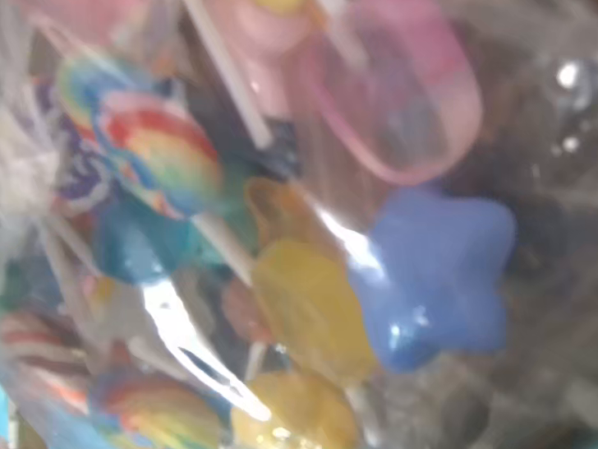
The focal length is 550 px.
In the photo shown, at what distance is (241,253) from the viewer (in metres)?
0.095

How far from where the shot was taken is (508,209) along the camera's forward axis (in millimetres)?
69

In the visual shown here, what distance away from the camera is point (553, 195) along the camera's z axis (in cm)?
6.5

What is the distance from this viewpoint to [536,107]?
0.206 ft

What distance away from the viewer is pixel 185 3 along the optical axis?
0.268ft

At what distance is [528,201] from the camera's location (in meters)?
0.067

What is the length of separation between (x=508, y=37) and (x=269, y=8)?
0.031 metres

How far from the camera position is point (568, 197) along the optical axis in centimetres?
6.3

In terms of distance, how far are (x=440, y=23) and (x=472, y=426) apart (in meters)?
0.057

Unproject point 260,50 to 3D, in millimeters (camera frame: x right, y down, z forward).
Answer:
(-4, -22, 78)

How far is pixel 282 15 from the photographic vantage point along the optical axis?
75 millimetres

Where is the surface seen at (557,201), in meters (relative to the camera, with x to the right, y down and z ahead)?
(0.032, -0.003, 0.064)

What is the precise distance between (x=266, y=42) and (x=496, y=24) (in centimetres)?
3.1

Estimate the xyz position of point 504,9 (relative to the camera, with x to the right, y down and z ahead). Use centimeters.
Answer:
(2.5, -2.4, 6.2)

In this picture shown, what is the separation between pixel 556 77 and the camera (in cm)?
6.0
